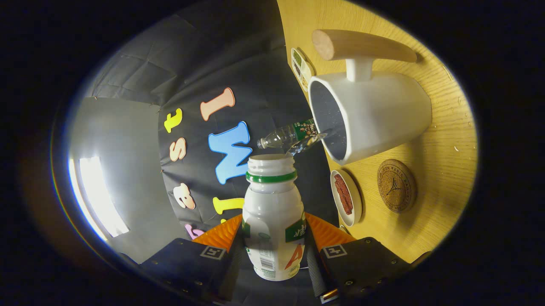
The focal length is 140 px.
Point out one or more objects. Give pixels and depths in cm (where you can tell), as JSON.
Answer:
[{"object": "small round white dish", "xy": [346, 197], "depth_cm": 31.4}, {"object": "white compartmented tray", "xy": [300, 68], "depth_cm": 36.8}, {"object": "wooden bench", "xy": [442, 140]}, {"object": "clear plastic bottle", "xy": [286, 134]}]

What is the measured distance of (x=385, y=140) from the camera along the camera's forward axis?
6.3 centimetres

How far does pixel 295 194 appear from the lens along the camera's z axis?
10.3 cm

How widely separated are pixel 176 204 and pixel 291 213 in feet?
4.208

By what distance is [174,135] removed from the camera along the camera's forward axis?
941 millimetres

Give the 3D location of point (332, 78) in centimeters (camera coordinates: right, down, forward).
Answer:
(3.2, -5.2, 6.2)

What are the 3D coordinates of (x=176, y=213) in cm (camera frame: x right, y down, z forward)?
(-89.3, 57.4, 92.3)

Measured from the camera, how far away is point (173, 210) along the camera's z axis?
3.080 feet

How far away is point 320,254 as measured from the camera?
6.3 cm

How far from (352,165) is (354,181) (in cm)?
4.8

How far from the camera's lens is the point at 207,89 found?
84.0 centimetres

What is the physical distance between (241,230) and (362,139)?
0.400 feet

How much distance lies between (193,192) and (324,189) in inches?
35.23

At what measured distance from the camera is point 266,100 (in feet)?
2.559

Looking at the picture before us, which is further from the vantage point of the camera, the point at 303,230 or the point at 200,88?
the point at 200,88

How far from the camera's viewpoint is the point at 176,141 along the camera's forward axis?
935mm

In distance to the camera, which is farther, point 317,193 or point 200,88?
point 200,88

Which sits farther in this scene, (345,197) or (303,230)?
(345,197)
